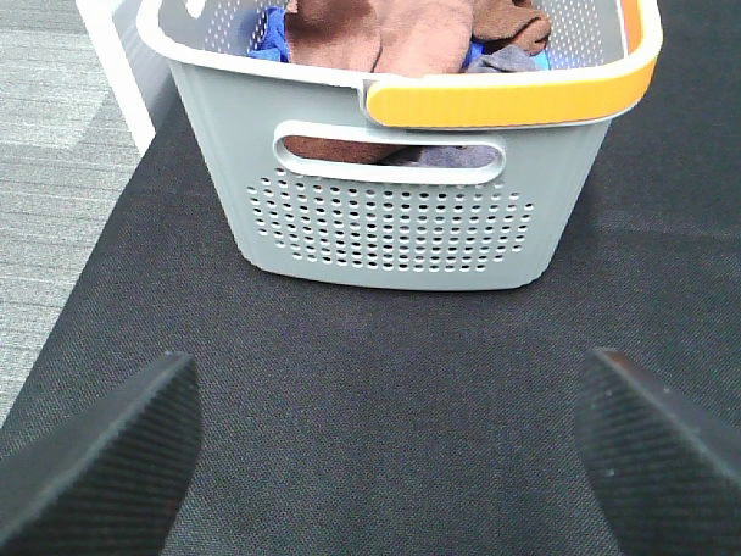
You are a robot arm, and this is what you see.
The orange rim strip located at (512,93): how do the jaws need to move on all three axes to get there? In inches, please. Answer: right 2.3, up 1.4, forward 6.9
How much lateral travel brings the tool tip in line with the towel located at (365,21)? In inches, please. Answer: left 0.5
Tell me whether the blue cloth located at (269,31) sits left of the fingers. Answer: yes
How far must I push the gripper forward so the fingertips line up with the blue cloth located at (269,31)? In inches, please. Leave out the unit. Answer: 16.8
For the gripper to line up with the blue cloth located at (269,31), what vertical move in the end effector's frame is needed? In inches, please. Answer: up 2.1
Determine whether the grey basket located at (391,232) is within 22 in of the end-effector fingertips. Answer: yes
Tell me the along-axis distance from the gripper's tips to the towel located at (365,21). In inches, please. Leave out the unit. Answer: 15.4
